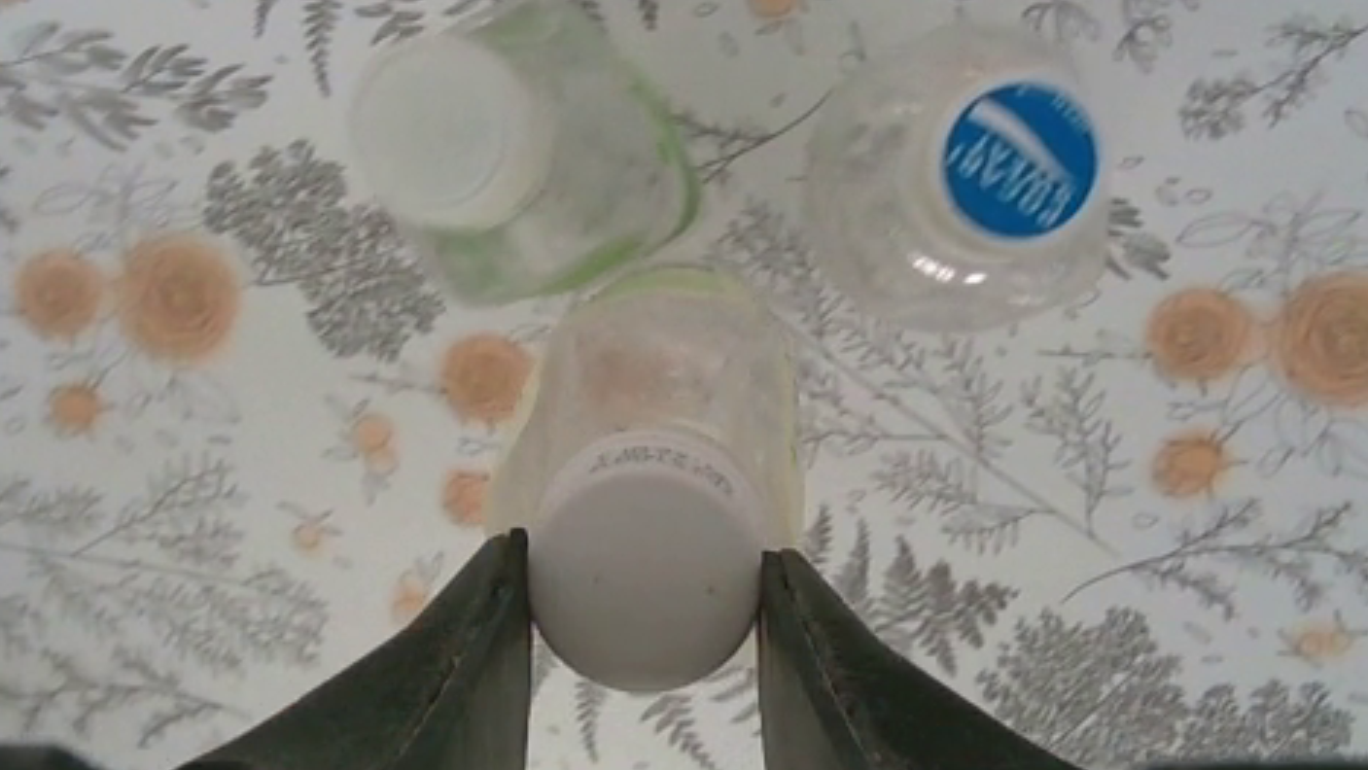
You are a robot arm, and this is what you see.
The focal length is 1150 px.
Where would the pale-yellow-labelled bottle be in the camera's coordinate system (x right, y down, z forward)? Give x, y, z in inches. (-0.1, -0.2, 7.1)
